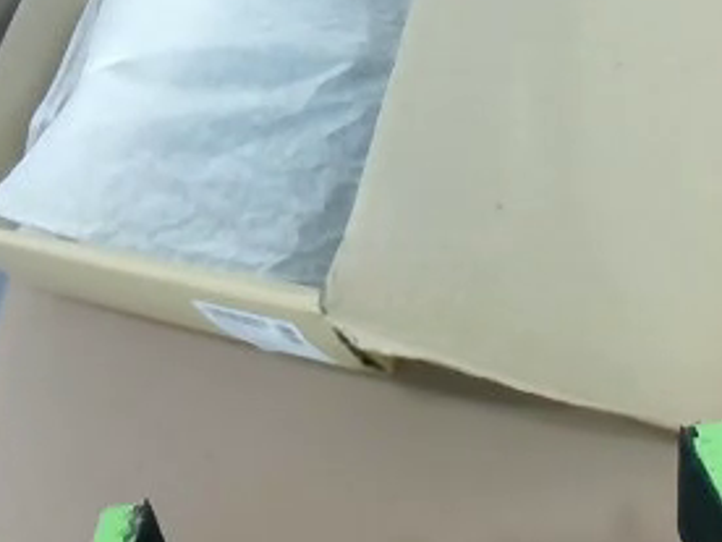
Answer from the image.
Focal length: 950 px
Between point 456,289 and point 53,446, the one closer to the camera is point 456,289.
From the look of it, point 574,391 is 39.1 cm from the camera.
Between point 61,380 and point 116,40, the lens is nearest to point 116,40.
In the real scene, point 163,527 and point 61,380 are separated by 10.7 cm, point to point.
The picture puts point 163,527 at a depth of 48.1 cm.
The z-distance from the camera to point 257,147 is 43.2 cm.
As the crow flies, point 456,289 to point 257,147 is 11.8 cm.
